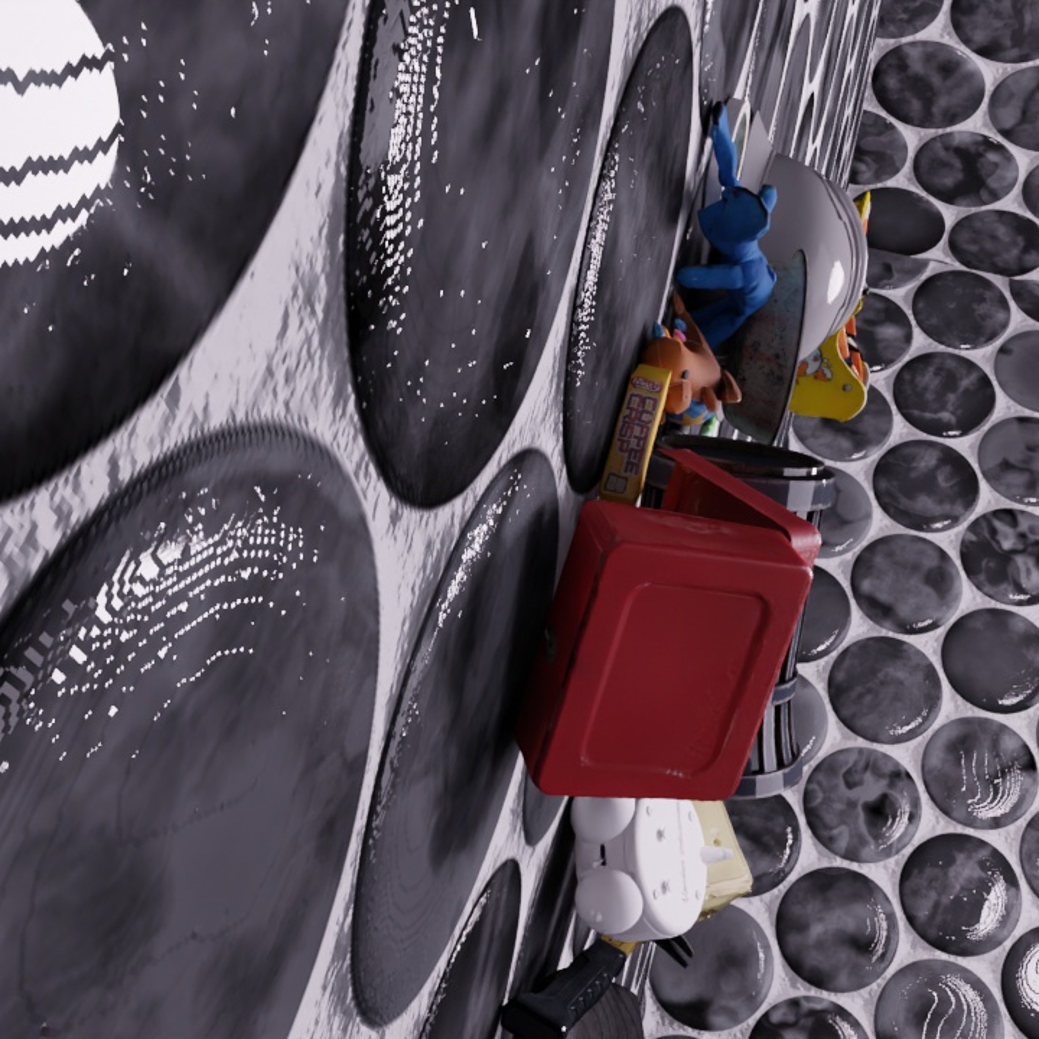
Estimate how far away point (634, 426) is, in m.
0.806
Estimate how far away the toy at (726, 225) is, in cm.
91.8
